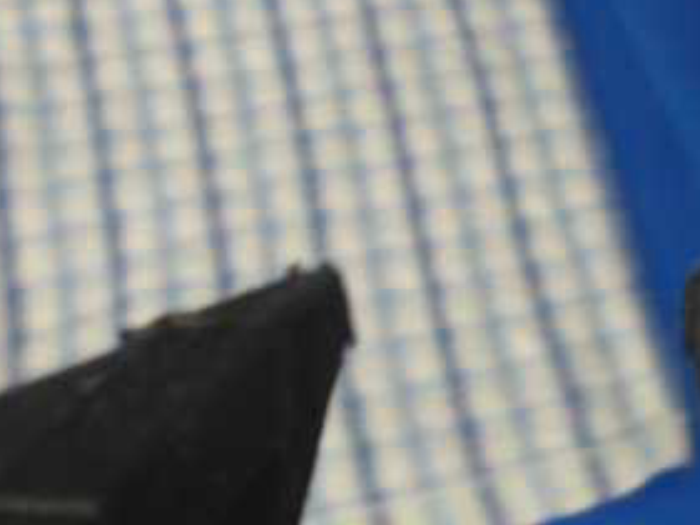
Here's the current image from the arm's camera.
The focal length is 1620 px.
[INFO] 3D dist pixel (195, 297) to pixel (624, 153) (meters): 0.126
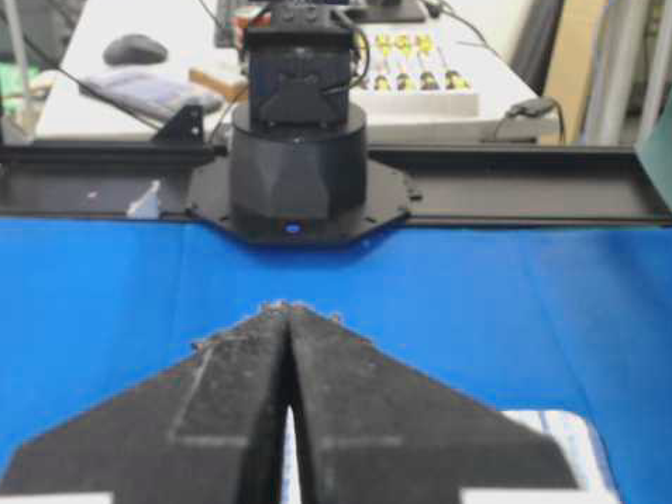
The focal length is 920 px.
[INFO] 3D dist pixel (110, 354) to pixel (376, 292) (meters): 0.218
